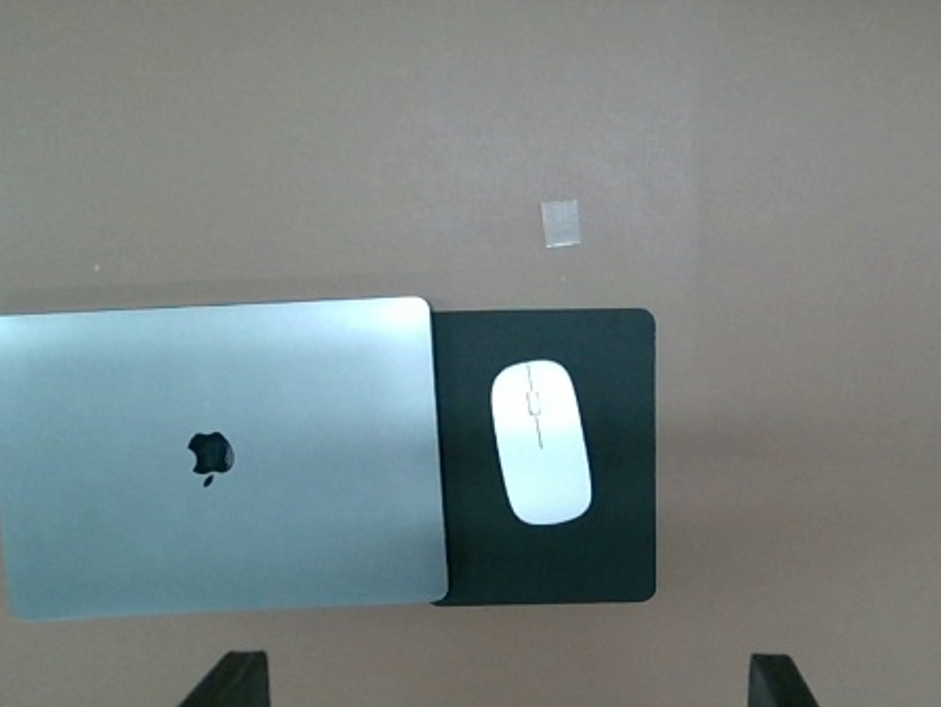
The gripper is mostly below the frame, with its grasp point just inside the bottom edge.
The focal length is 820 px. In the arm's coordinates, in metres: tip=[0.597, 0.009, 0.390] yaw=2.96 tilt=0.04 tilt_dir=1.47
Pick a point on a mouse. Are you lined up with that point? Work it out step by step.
Mouse: at (535, 403)
Where the gripper would land: (545, 386)
Offset right in the picture ≈ -0.007 m
Offset up in the picture ≈ -0.010 m
Picture right, in the arm's axes = (cos(yaw), sin(yaw)) = (cos(2.96), sin(2.96)) = (-0.984, 0.181)
Picture up, in the arm's axes = (-sin(yaw), cos(yaw)) = (-0.181, -0.984)
Move = offset right × picture right + offset up × picture up = -0.007 × (-0.984, 0.181) + (-0.010) × (-0.181, -0.984) = (0.009, 0.009) m
Goal = tip + move = (0.597, 0.009) + (0.009, 0.009) = (0.606, 0.018) m
Length of the move = √(0.009² + 0.009²) = 0.013 m
Lined up (within 0.02 m)? 0.013 < 0.02, so yes
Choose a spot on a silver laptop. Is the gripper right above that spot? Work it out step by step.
Silver laptop: at (231, 456)
Where the gripper would land: (545, 386)
Offset right in the picture ≈ -0.213 m
Offset up in the picture ≈ -0.042 m
Picture right, in the arm's axes = (cos(yaw), sin(yaw)) = (cos(2.96), sin(2.96)) = (-0.984, 0.181)
Picture up, in the arm's axes = (-sin(yaw), cos(yaw)) = (-0.181, -0.984)
Move = offset right × picture right + offset up × picture up = -0.213 × (-0.984, 0.181) + (-0.042) × (-0.181, -0.984) = (0.217, 0.003) m
Goal = tip + move = (0.597, 0.009) + (0.217, 0.003) = (0.814, 0.012) m
Length of the move = √(0.217² + 0.003²) = 0.217 m
Lined up (within 0.02 m)? 0.217 ≥ 0.02, so no
